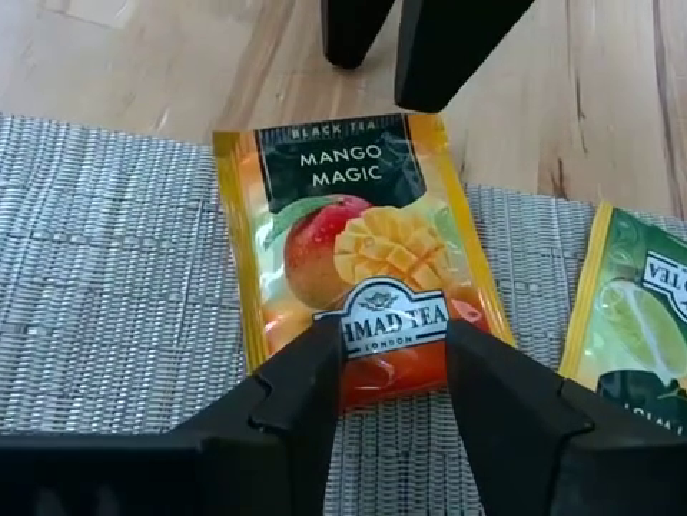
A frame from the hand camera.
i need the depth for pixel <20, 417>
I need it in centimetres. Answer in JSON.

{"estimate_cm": 10.3}

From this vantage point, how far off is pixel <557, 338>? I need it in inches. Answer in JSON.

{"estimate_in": 4.9}

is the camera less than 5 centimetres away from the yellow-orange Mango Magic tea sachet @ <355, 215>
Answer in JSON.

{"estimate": false}

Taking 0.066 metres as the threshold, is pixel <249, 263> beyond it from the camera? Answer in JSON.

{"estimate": true}

